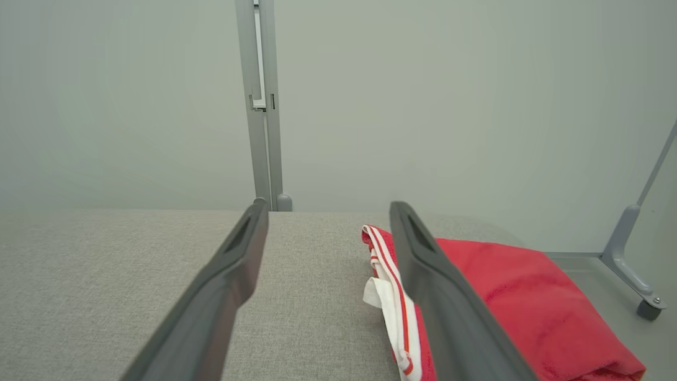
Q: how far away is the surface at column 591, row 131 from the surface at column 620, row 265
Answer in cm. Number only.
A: 43.4
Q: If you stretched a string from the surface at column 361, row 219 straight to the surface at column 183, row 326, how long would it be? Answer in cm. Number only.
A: 42.7
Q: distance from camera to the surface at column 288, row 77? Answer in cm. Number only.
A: 68.8
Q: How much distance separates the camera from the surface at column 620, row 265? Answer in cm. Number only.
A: 91.4
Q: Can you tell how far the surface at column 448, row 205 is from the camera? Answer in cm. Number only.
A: 85.2
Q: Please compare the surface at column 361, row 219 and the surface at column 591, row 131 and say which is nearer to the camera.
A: surface at column 361, row 219
